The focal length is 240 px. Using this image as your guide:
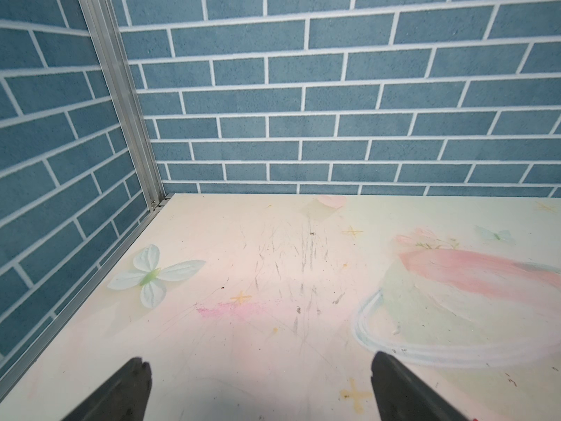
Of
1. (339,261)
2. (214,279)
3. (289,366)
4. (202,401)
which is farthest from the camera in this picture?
(339,261)

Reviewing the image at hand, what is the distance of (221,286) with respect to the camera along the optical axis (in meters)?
0.272

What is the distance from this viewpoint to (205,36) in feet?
1.226

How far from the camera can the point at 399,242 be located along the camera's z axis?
1.124ft

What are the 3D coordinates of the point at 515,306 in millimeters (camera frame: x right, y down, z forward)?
(240, 93, 260)

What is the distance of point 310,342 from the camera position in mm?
219

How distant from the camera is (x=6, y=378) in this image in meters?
0.203

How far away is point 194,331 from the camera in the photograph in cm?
22.5

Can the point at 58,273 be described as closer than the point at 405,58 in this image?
Yes

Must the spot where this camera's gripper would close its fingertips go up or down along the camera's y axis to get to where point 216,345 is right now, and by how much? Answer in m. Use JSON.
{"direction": "down", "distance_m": 0.064}

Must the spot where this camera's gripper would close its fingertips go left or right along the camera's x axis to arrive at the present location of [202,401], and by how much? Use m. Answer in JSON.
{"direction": "left", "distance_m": 0.054}

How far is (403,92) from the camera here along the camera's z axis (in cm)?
40.2

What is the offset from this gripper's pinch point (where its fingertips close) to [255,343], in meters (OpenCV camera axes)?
(-0.017, 0.063, 0.124)

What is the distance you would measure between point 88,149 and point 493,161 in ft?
2.194

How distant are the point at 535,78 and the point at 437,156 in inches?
5.56

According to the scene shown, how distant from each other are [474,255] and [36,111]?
57.0 cm

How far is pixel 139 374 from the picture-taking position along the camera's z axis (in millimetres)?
76

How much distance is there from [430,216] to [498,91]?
0.647ft

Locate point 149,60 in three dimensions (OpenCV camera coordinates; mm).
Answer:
(-222, -233, 391)

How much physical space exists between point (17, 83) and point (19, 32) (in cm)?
5.4

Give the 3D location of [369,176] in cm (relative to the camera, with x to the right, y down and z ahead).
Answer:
(16.8, -5.8, 47.4)

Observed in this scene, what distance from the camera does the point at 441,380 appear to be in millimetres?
197

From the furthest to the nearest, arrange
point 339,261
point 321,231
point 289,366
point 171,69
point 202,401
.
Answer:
1. point 171,69
2. point 321,231
3. point 339,261
4. point 289,366
5. point 202,401

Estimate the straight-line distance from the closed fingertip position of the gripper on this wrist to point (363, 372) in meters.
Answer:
0.151

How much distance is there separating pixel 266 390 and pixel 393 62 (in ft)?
1.426

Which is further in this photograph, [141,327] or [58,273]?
[58,273]

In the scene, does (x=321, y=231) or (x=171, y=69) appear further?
(x=171, y=69)
